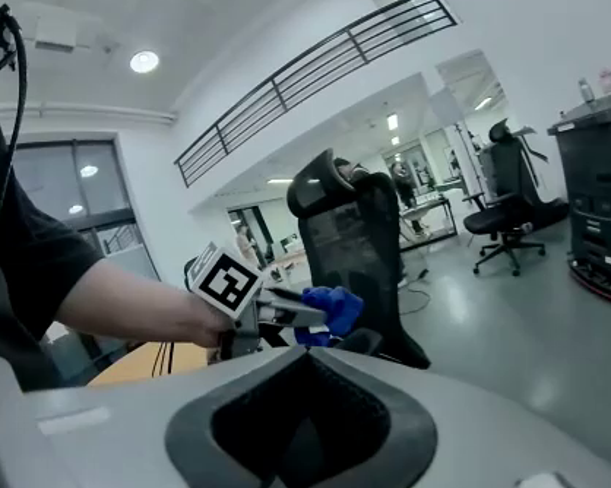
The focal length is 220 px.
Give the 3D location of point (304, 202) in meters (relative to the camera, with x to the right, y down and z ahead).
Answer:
(-0.003, -0.152, 0.796)

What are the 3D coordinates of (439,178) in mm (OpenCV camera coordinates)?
(4225, -2053, 6176)

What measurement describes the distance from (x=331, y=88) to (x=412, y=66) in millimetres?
1268

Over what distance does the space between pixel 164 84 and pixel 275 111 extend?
2768 mm

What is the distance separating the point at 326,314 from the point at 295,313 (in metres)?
0.054

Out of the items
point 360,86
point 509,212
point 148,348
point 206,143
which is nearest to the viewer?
point 148,348

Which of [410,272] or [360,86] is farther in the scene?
[360,86]

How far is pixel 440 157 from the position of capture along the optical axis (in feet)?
19.749

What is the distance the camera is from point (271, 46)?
321.8 centimetres

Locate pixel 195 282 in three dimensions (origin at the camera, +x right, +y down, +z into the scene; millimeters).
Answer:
(-131, 46, 245)

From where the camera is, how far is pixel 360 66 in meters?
2.735

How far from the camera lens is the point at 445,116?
1.979 meters

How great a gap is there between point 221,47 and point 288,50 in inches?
60.51

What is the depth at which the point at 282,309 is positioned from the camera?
0.950ft

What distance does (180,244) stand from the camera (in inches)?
178.65

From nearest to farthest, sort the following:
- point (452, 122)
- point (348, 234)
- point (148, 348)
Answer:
point (348, 234)
point (148, 348)
point (452, 122)

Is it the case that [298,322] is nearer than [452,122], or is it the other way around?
[298,322]

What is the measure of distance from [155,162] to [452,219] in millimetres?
5992

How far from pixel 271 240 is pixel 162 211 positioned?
344.6 centimetres

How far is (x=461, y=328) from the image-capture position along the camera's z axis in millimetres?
1241

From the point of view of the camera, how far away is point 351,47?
2.724 metres

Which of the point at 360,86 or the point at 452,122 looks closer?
the point at 452,122

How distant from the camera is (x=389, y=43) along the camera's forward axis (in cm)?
255.7
